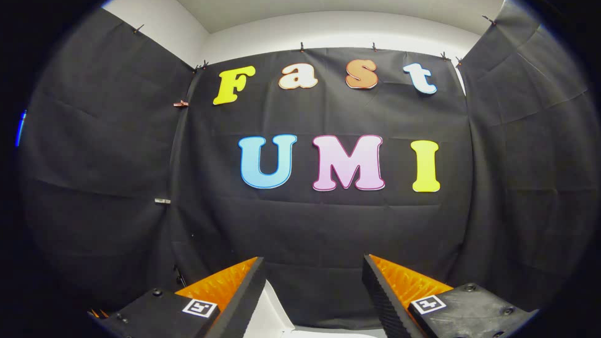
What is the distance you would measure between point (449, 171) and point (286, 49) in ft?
4.832

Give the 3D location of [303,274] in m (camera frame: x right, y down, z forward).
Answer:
(0.006, 0.599, 0.874)

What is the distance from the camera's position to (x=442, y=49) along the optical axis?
1036 mm

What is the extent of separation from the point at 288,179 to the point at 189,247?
77.0cm

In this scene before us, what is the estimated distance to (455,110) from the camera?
0.927 meters

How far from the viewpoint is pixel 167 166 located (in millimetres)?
1065

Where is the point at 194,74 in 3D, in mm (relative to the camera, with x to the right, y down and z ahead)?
(-912, -915, 1373)

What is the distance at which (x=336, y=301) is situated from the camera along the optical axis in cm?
82.6

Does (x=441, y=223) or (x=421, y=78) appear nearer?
(x=441, y=223)

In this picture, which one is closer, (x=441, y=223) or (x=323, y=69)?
(x=441, y=223)

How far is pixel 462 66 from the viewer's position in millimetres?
876

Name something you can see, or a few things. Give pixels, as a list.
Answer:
- toilet lid (272, 325)

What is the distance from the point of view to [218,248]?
3.219 feet

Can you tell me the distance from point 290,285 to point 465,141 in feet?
4.365

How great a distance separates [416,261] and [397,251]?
0.144 m

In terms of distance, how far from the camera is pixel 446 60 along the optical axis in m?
0.997

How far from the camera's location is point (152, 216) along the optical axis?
0.897 metres

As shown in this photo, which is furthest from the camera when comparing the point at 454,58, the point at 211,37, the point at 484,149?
the point at 211,37
